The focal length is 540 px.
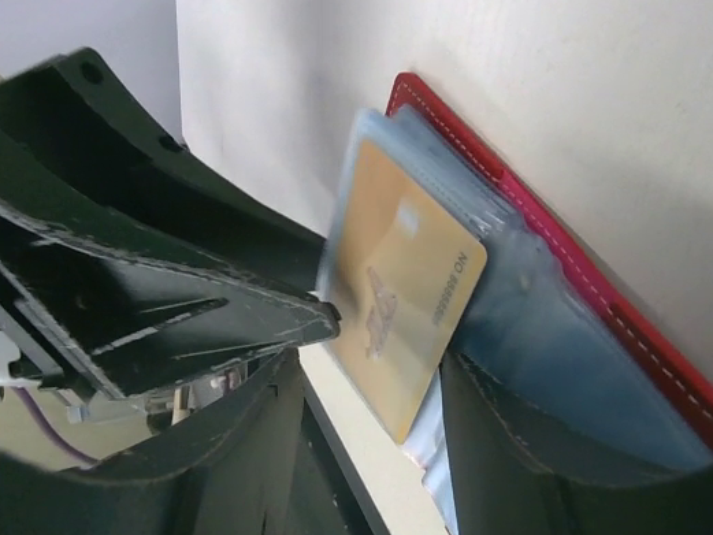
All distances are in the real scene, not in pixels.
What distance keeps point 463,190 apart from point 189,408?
2.345 feet

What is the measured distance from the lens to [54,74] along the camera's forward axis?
0.176m

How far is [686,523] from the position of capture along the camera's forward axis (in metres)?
0.037

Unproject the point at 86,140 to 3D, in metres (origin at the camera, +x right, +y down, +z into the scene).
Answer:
(-0.091, -0.043, 0.185)

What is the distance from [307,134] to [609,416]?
7.52 inches

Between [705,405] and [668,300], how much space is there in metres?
0.019

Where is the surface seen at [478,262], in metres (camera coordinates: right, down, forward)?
(0.029, -0.001, 0.128)

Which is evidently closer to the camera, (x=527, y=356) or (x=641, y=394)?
(x=641, y=394)

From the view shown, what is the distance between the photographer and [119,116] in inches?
7.24

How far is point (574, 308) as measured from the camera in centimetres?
11.2

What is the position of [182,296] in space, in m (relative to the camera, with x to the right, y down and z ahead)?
(-0.055, 0.009, 0.171)

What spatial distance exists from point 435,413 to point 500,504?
76 mm

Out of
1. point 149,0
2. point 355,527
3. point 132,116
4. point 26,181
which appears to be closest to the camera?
point 26,181

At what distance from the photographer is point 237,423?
0.089 m

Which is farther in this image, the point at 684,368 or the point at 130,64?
the point at 130,64

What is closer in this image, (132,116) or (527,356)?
(527,356)

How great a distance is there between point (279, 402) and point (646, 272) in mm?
77

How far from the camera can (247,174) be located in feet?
1.206

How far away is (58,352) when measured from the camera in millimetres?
181

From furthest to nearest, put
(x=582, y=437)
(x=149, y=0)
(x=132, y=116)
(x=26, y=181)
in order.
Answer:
(x=149, y=0), (x=132, y=116), (x=26, y=181), (x=582, y=437)

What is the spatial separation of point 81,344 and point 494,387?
0.132 m

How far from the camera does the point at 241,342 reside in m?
0.180

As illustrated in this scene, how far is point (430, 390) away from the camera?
15.4 centimetres
